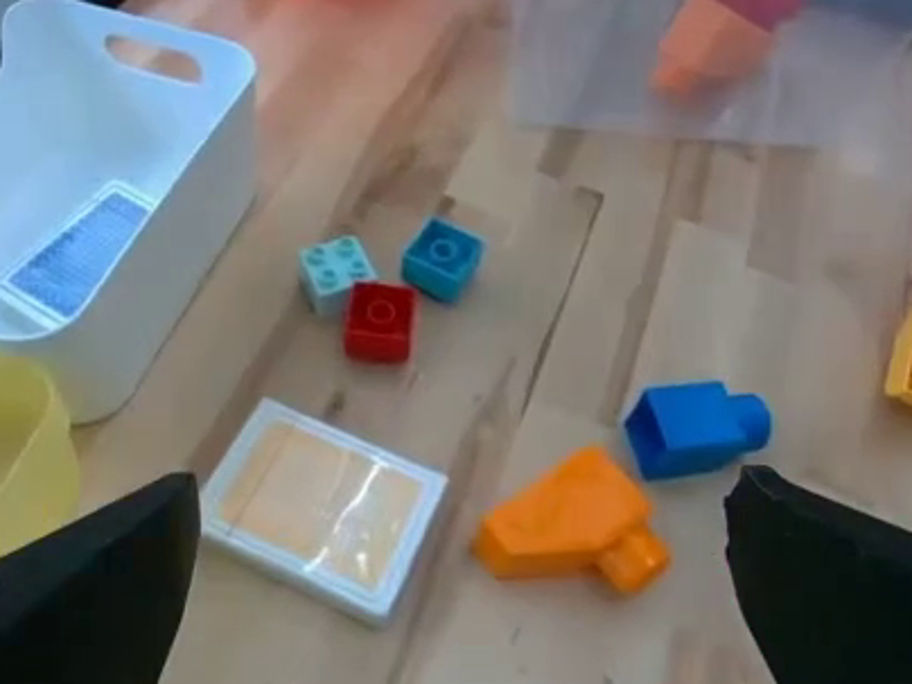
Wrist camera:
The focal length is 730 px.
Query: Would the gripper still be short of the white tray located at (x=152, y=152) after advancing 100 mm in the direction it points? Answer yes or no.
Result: yes
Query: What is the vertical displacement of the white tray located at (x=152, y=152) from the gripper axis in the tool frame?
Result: 32 mm up
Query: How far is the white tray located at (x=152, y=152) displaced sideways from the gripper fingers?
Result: 151 mm left
